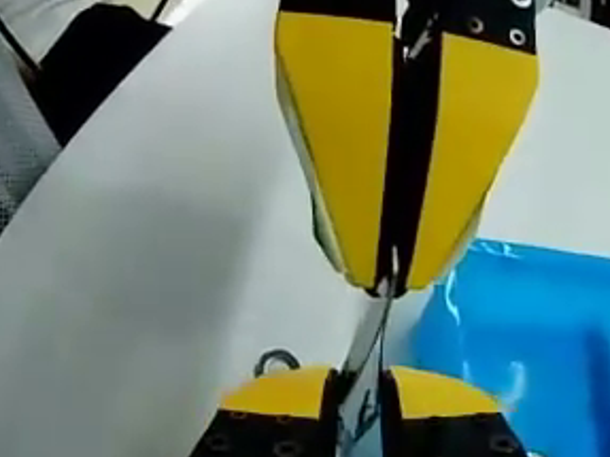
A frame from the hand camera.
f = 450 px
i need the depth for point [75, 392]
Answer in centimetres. Roughly 16.4 cm from the viewpoint.
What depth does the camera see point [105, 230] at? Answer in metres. 0.220 m or so.
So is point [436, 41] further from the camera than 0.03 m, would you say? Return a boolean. true
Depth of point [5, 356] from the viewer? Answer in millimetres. It's 167 mm away.
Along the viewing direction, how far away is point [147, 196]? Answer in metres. That's 0.238 m.
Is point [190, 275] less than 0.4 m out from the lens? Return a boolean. true
